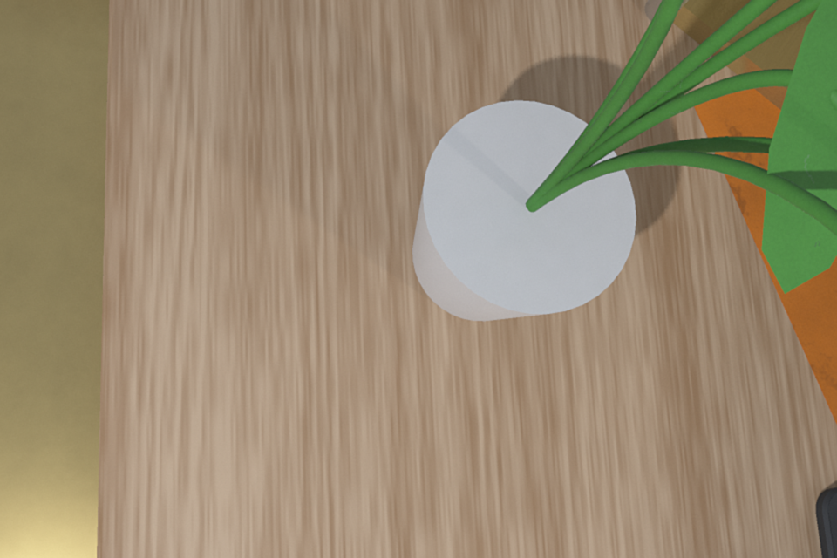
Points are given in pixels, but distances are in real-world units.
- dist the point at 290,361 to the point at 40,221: 943 mm.
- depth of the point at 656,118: 283 mm.
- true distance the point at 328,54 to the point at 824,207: 286 mm.
